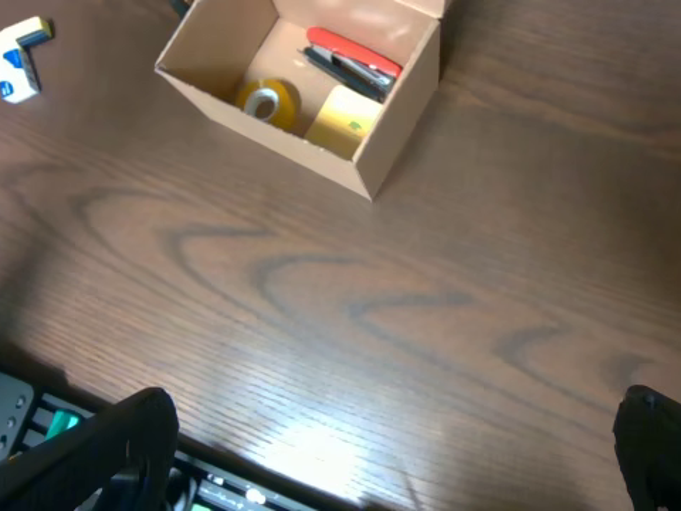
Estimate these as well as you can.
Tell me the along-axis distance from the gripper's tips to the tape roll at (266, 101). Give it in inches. 16.0 in.
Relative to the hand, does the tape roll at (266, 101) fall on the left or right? Left.
